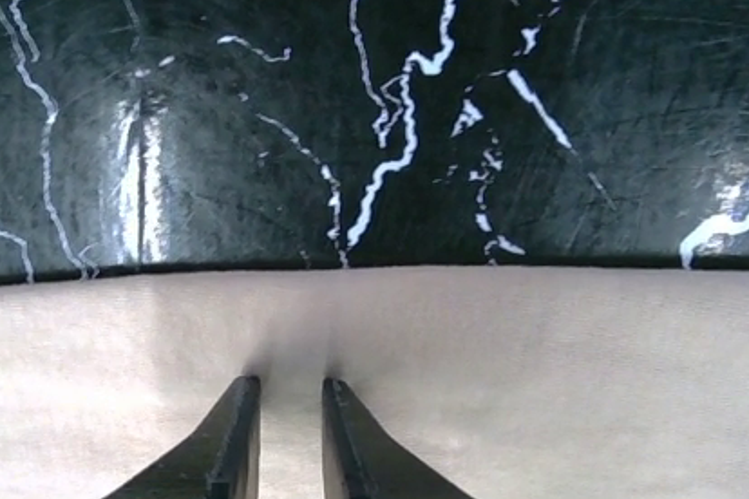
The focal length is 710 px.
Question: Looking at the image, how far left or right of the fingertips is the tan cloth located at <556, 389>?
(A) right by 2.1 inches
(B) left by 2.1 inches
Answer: (A)

